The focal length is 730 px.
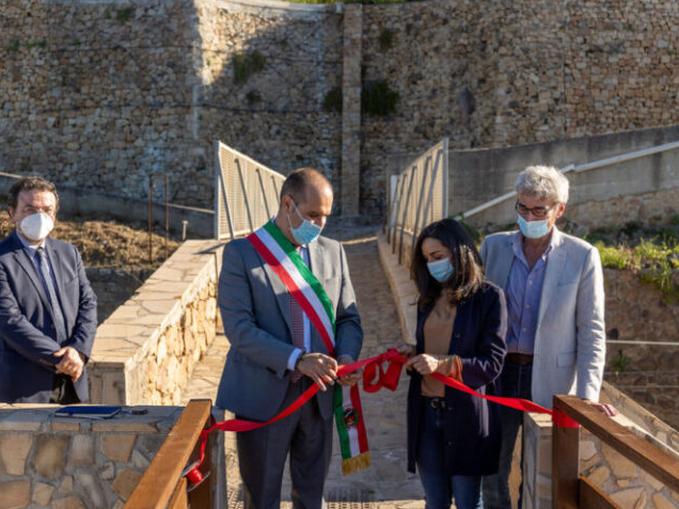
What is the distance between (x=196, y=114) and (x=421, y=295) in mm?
18815

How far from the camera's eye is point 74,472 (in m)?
3.05

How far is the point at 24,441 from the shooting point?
3.03 m

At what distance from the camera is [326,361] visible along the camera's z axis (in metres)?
2.76

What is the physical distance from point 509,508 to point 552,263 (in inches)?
41.4

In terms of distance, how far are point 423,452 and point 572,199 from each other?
29.8ft

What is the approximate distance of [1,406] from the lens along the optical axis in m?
3.17

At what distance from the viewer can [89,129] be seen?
2107 centimetres

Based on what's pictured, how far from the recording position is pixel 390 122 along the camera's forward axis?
2192 cm

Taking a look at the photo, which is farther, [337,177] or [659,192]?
[337,177]

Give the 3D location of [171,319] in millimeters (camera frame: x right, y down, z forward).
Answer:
(-1315, 509, 5669)

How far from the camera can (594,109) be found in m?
20.0

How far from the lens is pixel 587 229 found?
11083 mm

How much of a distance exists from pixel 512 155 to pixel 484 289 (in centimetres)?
873

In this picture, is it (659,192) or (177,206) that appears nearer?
(659,192)

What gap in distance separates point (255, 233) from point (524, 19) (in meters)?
18.9

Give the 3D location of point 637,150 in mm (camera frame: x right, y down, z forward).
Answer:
(4593, -1594, 11216)

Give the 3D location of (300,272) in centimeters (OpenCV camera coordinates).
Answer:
(-16, 7, 295)

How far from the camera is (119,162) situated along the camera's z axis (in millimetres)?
20998

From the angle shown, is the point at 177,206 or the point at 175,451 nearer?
the point at 175,451

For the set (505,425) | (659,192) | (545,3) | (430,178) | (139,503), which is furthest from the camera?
(545,3)

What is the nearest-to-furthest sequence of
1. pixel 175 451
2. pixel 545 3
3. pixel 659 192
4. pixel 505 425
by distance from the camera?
pixel 175 451 → pixel 505 425 → pixel 659 192 → pixel 545 3

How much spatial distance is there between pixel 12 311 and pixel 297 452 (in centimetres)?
148
